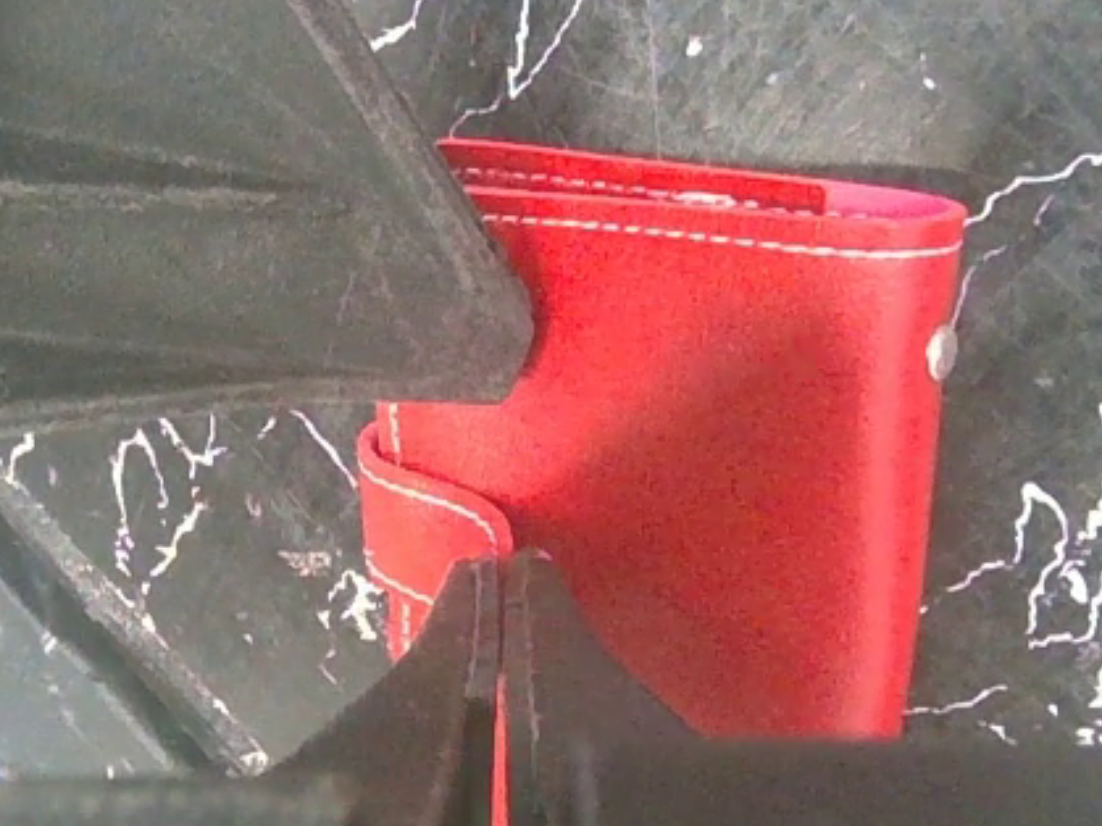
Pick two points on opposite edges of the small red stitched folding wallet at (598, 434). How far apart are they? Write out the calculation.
Real size: about 7.4 cm
Endpoints: (381, 407), (932, 477)
Size in the image = sqrt((932 - 381)^2 + (477 - 407)^2) = 555 px
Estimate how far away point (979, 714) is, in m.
0.15
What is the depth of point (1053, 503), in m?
0.13
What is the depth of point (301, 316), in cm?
12.5
